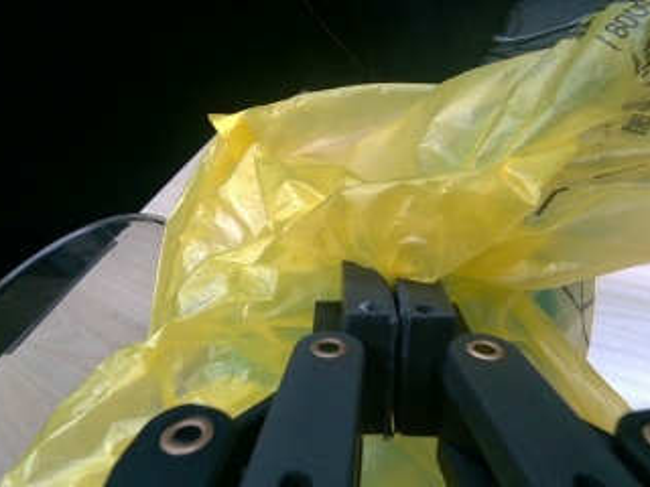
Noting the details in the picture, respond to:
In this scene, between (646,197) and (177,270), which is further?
(177,270)

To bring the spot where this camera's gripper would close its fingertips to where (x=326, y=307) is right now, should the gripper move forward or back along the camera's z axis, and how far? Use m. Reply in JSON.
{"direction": "back", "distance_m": 0.023}

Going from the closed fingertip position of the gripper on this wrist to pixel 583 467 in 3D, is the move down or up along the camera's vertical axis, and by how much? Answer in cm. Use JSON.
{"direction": "down", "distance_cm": 1.8}

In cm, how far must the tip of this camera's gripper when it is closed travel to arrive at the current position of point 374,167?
2.8

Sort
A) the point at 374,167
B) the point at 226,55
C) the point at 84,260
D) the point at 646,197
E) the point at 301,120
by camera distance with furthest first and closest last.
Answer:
the point at 226,55, the point at 84,260, the point at 301,120, the point at 374,167, the point at 646,197

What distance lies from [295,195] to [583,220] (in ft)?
0.214

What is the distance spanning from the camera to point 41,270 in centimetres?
27.5

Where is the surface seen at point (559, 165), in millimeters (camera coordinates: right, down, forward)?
(45, -15, 82)

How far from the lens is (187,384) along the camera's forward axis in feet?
0.324

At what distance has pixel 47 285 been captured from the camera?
0.281 metres

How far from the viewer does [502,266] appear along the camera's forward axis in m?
0.096

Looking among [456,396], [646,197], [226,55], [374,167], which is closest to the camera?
[456,396]

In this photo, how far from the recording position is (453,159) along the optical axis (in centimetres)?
9.6

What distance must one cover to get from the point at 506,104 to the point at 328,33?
159.2 cm

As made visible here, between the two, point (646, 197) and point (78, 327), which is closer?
point (646, 197)

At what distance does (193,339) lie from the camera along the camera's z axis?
0.336 feet

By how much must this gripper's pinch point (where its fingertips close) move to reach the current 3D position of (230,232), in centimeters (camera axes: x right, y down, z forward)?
(-3.9, -1.0, 1.7)

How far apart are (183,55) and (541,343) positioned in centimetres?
125.4

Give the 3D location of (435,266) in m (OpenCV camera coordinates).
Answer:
(0.022, 0.005, 0.088)

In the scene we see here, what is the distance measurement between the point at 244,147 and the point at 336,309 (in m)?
0.081

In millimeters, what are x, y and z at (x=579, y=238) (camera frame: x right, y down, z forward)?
(53, -1, 91)

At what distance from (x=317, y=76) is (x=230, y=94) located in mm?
406

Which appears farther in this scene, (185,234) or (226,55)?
(226,55)

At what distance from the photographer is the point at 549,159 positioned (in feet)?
0.269

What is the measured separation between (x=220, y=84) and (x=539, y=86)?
1302 millimetres

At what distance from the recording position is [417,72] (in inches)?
63.09

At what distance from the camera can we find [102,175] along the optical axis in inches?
41.69
